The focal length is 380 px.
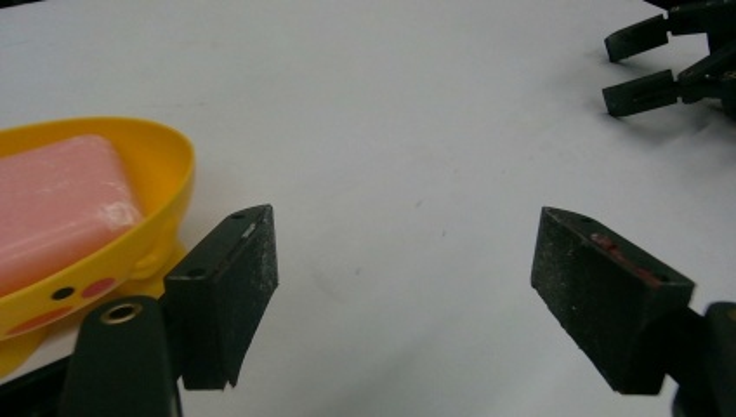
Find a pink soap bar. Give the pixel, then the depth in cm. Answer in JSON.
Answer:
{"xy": [52, 204], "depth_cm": 12.4}

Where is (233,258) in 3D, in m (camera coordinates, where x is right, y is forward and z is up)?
(-0.026, 0.073, -0.010)

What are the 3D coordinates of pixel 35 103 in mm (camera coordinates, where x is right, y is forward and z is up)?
(-204, 230, 65)

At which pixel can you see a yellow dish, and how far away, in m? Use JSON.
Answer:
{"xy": [164, 164], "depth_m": 0.156}

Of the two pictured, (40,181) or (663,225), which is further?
(663,225)

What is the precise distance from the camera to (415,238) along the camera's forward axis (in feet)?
0.649

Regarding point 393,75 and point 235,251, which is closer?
point 235,251

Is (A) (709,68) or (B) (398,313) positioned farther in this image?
(A) (709,68)

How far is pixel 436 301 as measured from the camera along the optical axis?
0.177m

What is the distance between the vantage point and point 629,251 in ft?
0.241

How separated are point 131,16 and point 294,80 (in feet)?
0.498

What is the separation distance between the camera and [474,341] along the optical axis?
168 mm

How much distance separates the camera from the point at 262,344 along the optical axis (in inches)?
6.21

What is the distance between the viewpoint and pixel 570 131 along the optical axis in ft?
0.871

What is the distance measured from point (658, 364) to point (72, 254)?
157mm

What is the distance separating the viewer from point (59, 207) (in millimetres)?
123

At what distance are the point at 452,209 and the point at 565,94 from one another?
0.159 m

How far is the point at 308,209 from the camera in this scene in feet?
0.663

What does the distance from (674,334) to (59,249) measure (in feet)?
0.525
